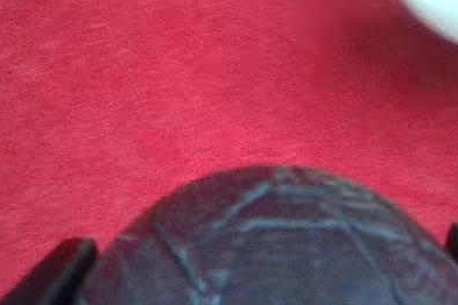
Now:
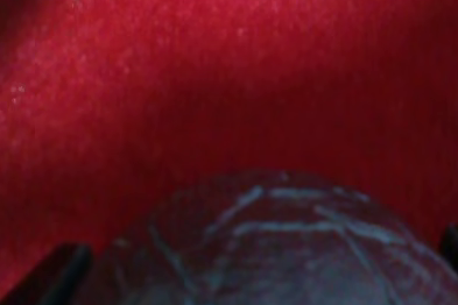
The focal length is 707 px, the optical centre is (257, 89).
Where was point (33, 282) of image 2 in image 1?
on the gripper
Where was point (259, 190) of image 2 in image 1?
on the gripper
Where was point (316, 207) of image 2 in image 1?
on the gripper
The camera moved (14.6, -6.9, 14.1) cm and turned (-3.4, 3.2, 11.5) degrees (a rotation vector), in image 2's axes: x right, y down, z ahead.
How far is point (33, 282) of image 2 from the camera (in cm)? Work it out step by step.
Match in image 1: it moves with the camera, so can't triangulate
Estimated depth ≈ 9.7 cm
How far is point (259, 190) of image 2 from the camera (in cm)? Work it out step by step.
Match in image 1: it moves with the camera, so can't triangulate
Estimated depth ≈ 9.3 cm
